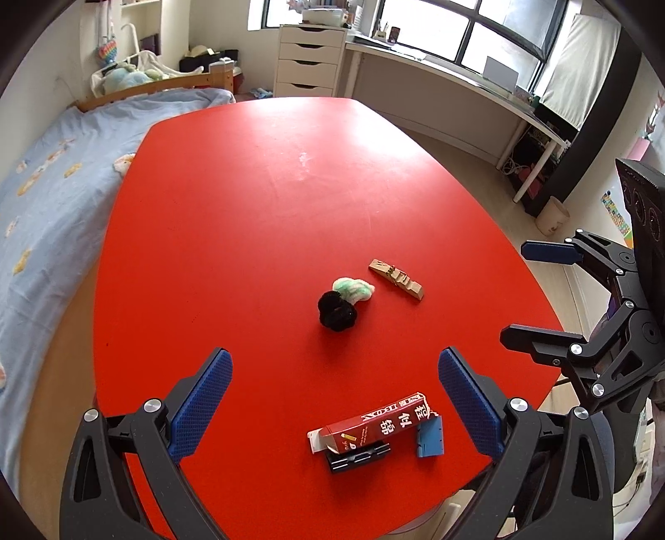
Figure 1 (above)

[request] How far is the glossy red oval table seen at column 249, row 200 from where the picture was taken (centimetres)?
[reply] ~27.4 centimetres.
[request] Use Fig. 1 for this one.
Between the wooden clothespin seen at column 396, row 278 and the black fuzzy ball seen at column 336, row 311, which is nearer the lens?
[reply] The black fuzzy ball.
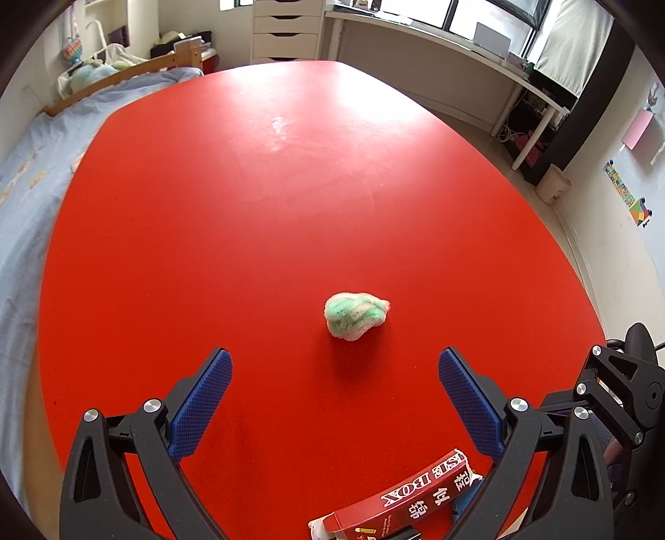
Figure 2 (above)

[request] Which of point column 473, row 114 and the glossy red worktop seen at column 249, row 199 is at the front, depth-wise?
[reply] The glossy red worktop seen at column 249, row 199.
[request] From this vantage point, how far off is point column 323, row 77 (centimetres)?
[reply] ~34.2 centimetres.
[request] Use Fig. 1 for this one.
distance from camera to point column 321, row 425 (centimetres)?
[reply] ~16.2 centimetres.
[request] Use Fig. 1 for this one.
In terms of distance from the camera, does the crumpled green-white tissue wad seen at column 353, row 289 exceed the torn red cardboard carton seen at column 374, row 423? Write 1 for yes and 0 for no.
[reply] 1
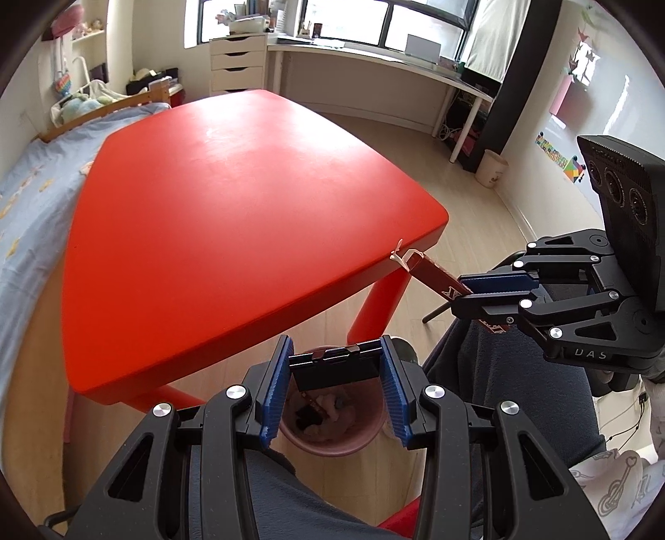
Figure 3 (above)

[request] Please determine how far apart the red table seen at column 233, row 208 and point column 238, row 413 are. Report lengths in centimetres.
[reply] ~25.9 centimetres.
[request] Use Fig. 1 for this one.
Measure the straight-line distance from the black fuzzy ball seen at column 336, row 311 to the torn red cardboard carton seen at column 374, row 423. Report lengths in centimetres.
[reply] ~8.6 centimetres.
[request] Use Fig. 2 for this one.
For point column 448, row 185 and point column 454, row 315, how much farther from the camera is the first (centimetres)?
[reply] ~6.8 centimetres.
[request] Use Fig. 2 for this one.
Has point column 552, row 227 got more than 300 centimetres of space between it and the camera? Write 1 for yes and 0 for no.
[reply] 0
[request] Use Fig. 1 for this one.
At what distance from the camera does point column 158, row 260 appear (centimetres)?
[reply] ~21.0 centimetres.
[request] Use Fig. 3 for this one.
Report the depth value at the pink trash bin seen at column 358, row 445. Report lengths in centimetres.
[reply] ~38.5 centimetres.
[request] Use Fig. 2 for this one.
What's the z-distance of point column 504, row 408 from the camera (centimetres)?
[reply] ~6.4 centimetres.
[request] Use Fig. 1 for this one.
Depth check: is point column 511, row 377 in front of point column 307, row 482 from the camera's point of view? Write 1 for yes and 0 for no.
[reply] 0
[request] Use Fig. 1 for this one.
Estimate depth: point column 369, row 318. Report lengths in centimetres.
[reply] ~21.6 centimetres.
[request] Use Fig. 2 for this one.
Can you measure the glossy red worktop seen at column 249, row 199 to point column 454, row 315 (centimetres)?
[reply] ~16.9 centimetres.
